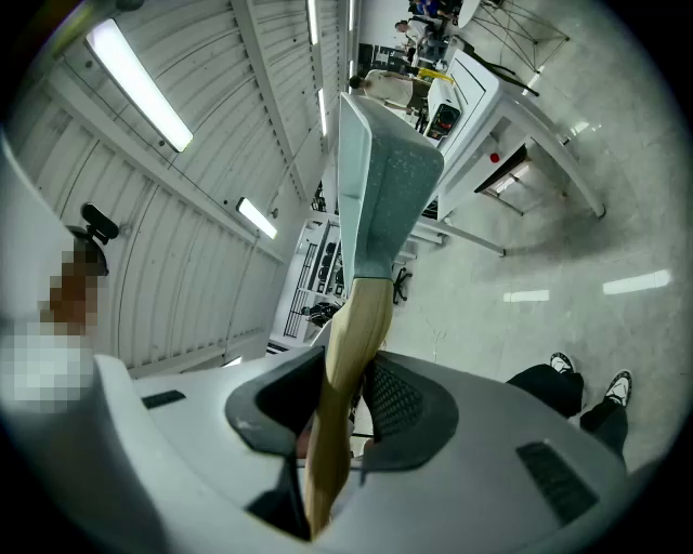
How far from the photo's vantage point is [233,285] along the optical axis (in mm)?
2599

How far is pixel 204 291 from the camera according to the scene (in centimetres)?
193.9

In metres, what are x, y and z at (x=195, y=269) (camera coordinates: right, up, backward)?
(-1.995, 0.044, -1.713)

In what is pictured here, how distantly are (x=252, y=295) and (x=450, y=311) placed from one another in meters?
3.65

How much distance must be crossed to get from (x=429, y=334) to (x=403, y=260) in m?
1.56

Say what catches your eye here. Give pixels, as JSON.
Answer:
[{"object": "pan", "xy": [384, 189]}, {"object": "handle", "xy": [344, 358]}]

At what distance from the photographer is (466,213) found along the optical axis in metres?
1.45

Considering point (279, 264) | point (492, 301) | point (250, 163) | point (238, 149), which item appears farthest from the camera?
point (279, 264)

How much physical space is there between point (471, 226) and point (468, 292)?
0.66 m

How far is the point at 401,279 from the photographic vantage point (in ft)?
8.64

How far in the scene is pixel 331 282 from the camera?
3885 mm

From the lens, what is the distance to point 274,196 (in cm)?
285.7

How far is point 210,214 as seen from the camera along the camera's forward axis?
154.8cm

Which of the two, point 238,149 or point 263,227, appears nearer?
point 238,149

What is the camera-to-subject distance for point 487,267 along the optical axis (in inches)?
40.81

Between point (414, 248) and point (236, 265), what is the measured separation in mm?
3130

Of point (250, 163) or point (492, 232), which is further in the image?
point (250, 163)

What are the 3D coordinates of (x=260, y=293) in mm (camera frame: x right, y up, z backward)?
(-2077, -494, -3674)
